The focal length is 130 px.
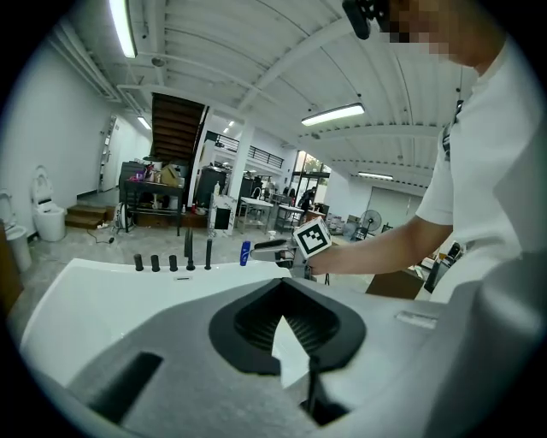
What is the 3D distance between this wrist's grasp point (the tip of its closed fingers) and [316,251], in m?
0.18

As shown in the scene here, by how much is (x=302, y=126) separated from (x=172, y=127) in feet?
11.30

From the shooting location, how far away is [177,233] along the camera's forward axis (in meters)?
1.98

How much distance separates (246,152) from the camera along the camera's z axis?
2.78 m

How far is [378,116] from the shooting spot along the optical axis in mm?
1593

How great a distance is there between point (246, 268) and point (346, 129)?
3255mm

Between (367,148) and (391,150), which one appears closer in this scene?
(391,150)

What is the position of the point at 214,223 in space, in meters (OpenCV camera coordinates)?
(-1.229, 0.130, 2.350)

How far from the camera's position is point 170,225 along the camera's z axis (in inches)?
89.11

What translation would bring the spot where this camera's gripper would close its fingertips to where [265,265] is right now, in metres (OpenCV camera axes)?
(-0.104, 0.322, 0.850)

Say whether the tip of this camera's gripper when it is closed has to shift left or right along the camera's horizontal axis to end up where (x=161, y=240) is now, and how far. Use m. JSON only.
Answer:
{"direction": "left", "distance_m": 1.907}

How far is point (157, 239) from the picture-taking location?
1.65 m

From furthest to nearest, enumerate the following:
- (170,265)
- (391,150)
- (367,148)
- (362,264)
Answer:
(367,148) > (391,150) > (170,265) > (362,264)

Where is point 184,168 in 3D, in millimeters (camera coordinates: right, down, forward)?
(-2483, -1299, 2884)

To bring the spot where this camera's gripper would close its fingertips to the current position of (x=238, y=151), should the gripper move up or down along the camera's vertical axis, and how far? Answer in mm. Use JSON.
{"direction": "up", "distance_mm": 1523}

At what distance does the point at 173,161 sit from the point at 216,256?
2.89m

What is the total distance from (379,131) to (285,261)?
2.98 m

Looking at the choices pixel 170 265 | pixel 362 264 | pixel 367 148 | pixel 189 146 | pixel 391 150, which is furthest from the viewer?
pixel 189 146

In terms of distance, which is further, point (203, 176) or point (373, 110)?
point (203, 176)

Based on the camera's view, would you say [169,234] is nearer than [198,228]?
Yes

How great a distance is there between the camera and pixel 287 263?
0.33 metres

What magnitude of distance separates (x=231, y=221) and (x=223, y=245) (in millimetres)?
550

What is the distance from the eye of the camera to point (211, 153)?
3.52 metres

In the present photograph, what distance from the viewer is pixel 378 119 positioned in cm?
165.7

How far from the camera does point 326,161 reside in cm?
442.7

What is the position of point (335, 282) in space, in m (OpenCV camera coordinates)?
(0.960, 1.098, 1.924)

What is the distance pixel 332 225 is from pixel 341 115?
446.8 centimetres
